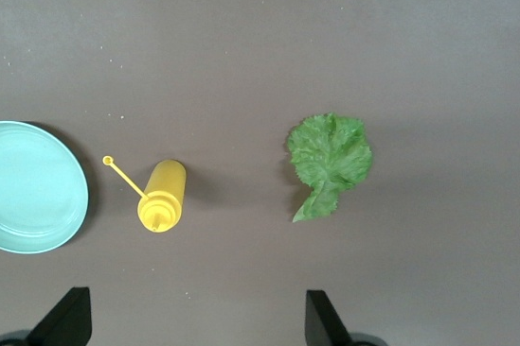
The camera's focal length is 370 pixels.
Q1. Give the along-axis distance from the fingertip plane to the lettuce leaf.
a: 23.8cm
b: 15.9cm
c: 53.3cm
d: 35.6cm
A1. d

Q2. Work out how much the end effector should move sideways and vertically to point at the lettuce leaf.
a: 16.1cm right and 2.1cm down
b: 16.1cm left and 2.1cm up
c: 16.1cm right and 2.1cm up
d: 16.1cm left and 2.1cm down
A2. c

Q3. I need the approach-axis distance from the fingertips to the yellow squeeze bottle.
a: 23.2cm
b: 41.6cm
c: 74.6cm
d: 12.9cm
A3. a

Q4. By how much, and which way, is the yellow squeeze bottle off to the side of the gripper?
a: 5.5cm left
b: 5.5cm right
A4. a

